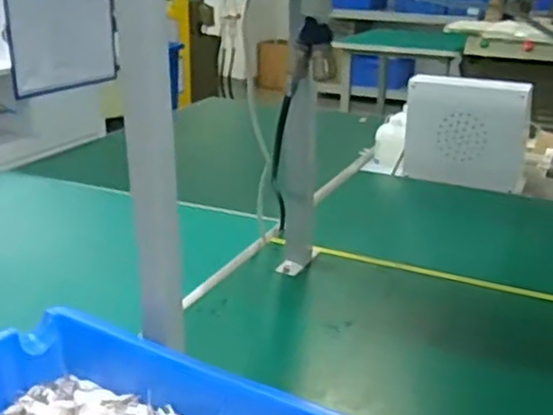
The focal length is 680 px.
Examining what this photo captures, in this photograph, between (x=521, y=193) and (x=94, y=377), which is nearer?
(x=94, y=377)

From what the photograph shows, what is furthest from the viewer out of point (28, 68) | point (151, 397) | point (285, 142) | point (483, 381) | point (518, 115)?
point (28, 68)

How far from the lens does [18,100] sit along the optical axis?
4.412 ft

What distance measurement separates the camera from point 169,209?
62.5cm

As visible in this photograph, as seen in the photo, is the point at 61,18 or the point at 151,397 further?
the point at 61,18

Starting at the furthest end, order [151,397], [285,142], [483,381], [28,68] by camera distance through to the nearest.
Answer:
[28,68] > [285,142] > [483,381] > [151,397]

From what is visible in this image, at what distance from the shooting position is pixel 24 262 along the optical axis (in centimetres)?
116.1

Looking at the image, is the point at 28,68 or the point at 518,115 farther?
the point at 28,68

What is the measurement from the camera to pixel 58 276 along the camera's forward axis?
116.7 centimetres

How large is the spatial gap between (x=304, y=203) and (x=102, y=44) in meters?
0.662

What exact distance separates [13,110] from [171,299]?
86.1cm

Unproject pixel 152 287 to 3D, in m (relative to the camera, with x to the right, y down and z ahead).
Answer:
(-0.115, 0.075, 0.639)

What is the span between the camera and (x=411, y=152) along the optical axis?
1.306 metres

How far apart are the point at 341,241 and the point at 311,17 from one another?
28.65 inches

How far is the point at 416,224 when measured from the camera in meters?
1.314

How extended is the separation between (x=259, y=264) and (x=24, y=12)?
744 millimetres

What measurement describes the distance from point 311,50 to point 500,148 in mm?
673

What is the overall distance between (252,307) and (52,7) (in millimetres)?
805

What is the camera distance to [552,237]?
1.269m

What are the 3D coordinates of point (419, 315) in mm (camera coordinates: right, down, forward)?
(189, 143, 890)

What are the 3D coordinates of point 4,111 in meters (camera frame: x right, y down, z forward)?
(-0.530, -0.187, 1.342)

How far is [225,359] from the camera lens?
2.566 ft

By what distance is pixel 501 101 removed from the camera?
3.973ft
